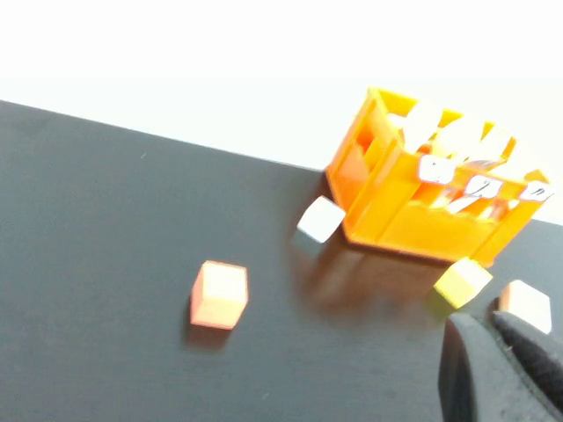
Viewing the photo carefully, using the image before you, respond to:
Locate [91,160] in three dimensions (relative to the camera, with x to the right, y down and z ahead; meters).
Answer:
(-0.200, -0.062, 0.573)

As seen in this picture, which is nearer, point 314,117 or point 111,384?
point 111,384

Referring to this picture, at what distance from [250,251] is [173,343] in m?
0.147

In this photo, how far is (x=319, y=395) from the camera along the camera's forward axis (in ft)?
1.468

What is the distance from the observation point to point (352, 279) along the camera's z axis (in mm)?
579

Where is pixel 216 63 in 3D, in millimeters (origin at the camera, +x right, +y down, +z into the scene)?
(-71, -179, 615)

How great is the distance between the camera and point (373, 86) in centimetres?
64.3

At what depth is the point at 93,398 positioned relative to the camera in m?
0.376

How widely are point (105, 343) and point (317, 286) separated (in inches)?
8.78

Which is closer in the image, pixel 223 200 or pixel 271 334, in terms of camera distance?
pixel 271 334

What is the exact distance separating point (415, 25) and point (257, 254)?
322mm

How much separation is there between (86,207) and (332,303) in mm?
260

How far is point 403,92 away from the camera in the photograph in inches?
26.52

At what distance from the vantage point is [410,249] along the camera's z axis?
2.099 ft

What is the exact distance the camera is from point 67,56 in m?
0.591

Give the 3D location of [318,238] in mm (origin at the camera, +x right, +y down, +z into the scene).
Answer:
(47, 23, 610)

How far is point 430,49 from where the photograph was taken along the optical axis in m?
0.639

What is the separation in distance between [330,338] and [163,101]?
0.341m

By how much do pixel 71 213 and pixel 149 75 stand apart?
200mm

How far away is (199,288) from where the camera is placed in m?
0.458

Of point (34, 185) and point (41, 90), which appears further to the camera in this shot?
point (41, 90)

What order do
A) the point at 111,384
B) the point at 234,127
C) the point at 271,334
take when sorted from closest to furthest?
the point at 111,384 < the point at 271,334 < the point at 234,127

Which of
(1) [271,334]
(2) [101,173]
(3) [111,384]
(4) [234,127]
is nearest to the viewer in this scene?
(3) [111,384]
